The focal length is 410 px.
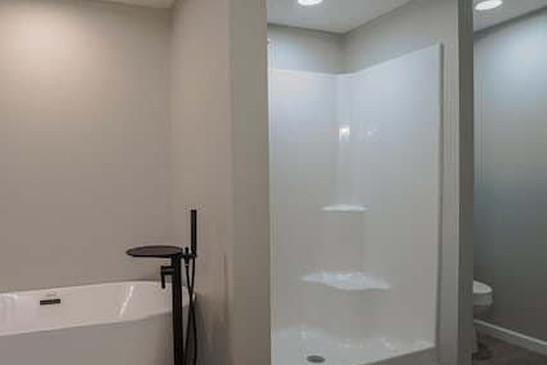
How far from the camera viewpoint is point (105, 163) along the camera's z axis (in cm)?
281

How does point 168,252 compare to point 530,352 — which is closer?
point 168,252

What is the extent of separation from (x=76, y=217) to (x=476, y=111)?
135 inches

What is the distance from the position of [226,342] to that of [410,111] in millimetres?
2029

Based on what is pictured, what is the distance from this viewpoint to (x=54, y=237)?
2632 mm

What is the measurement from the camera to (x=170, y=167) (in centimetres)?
301

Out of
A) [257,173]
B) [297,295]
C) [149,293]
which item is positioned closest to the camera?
[257,173]

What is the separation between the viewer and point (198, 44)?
8.01 feet

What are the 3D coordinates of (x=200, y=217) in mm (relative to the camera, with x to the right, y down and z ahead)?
(-447, 213, 2462)

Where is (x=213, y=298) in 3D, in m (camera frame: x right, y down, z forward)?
(-0.34, 0.65, 2.25)

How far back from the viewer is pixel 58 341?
1.84 m

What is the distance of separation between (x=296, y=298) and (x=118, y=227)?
1.49 m

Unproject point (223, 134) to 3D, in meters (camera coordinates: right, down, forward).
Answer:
(-0.26, -0.24, 2.08)

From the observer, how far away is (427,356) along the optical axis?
109 inches

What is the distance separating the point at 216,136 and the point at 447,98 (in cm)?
157

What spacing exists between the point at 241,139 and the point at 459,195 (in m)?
1.54

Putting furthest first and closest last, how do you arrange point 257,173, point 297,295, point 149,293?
point 297,295, point 149,293, point 257,173

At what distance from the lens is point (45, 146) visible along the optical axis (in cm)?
263

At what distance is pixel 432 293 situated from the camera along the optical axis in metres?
2.86

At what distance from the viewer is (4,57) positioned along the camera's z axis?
2.52 metres

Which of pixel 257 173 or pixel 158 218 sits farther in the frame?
pixel 158 218

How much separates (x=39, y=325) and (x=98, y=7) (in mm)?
2164
